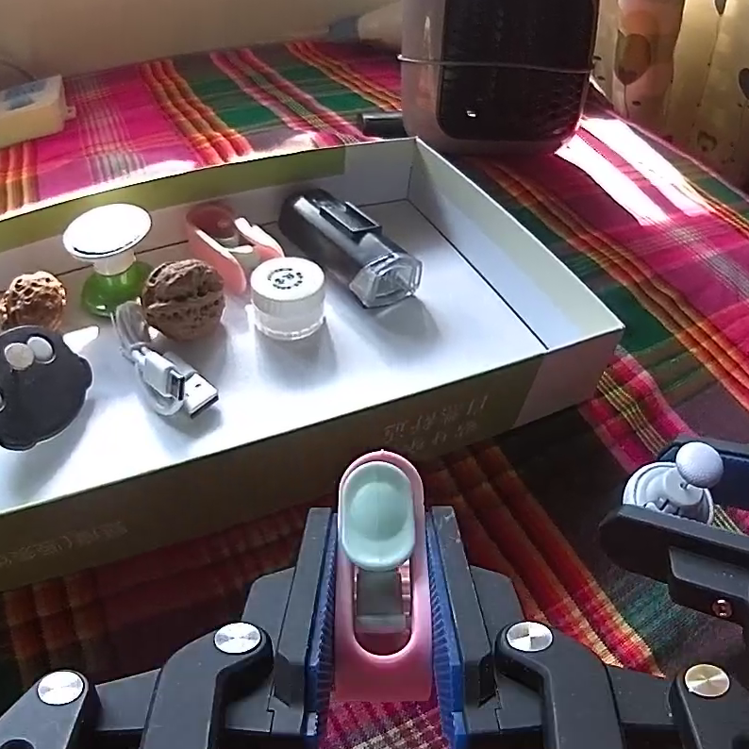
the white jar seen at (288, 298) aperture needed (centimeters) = 2.6
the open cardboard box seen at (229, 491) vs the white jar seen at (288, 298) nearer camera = open cardboard box
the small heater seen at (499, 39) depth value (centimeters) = 27.4
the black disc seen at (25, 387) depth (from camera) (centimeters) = 16.2
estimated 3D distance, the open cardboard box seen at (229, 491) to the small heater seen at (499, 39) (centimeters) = 27.0
